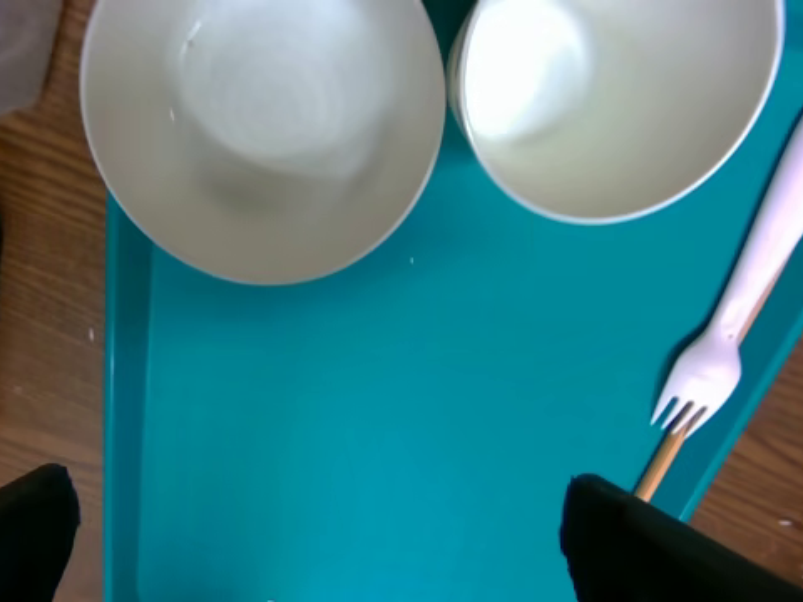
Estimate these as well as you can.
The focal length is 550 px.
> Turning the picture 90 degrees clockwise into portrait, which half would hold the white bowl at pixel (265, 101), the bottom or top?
top
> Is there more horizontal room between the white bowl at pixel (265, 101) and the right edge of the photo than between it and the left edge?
yes
